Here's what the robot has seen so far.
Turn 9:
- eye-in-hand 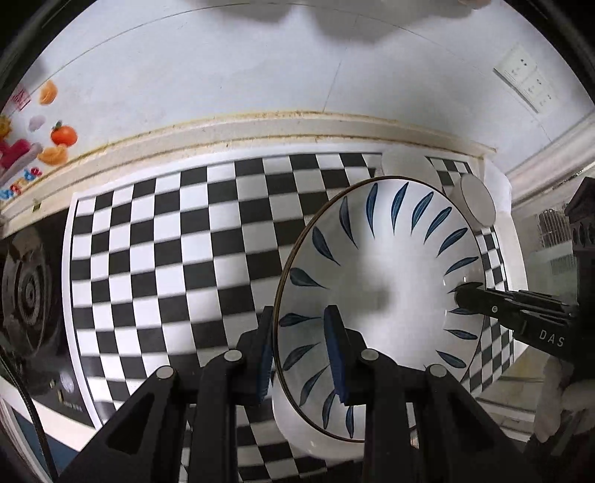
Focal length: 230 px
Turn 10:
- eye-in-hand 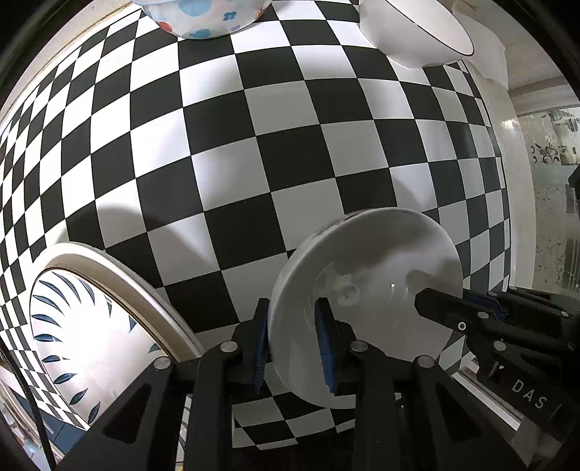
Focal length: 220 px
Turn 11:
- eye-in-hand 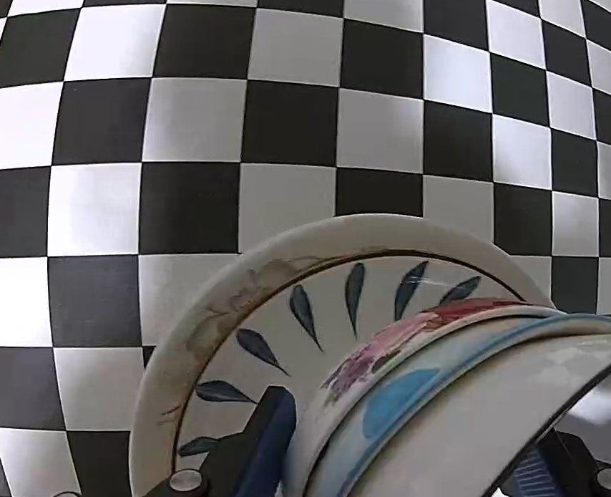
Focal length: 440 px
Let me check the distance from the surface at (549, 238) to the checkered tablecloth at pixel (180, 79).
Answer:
18.8cm
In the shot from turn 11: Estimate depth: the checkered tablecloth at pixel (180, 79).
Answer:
15.8cm
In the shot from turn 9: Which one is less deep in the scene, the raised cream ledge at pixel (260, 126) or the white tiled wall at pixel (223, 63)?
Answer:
the white tiled wall
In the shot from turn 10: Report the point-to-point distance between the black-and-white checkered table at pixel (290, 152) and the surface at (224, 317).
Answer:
12.0cm
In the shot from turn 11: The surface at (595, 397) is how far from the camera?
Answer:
9.9cm
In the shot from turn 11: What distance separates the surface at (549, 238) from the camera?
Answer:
19.9cm
